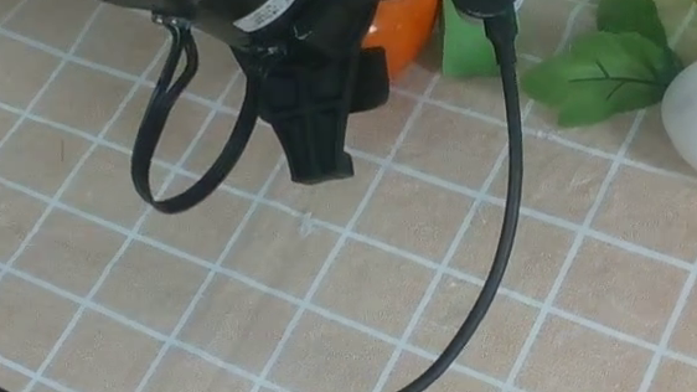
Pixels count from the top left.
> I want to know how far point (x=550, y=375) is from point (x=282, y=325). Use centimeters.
11.7
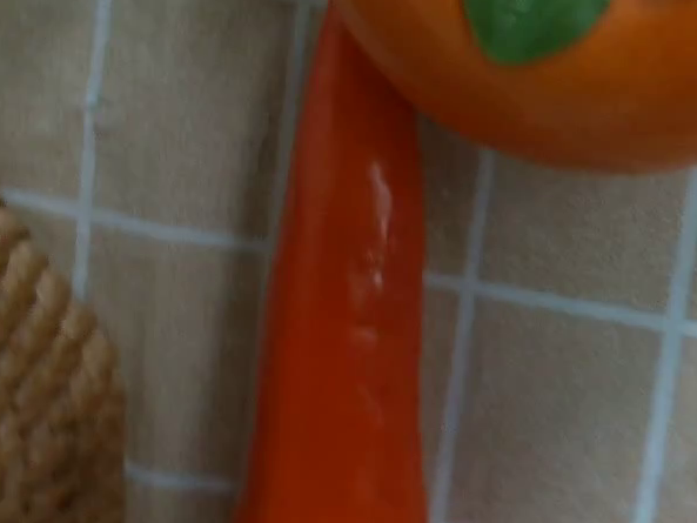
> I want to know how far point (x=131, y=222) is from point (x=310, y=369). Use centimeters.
5.9
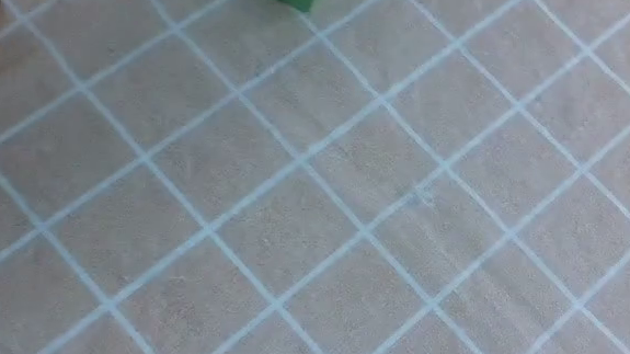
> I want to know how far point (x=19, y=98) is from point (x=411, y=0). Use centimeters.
18.4
